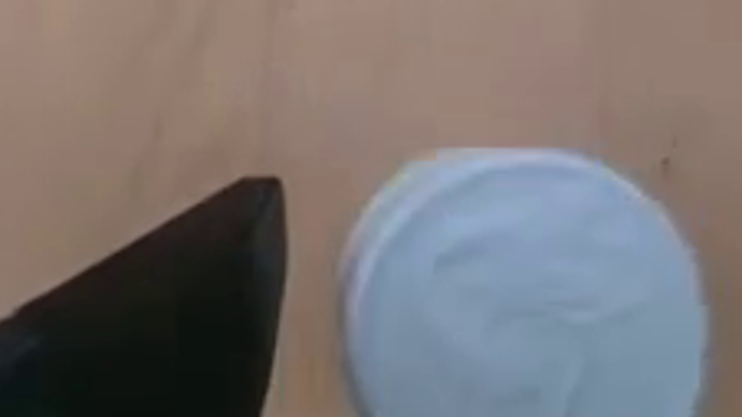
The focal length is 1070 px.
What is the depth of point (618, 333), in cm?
8.9
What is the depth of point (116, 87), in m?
0.15
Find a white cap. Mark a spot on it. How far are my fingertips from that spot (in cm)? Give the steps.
Where the fingertips would meet: pixel (589, 241), depth ~ 10.9 cm
White cap: pixel (523, 280), depth ~ 8.9 cm
Ahead = object depth - fingertip depth = 8.9 - 10.9 = -2.0 cm
Right of the fingertips ~ -0.7 cm
Down from the fingertips ~ 0.0 cm
Total distance = sqrt(ahead**2 + right**2 + down**2) = sqrt((-2.0)**2 + (-0.7)**2 + 0.0**2) = 2.1 cm
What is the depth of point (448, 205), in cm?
9.0
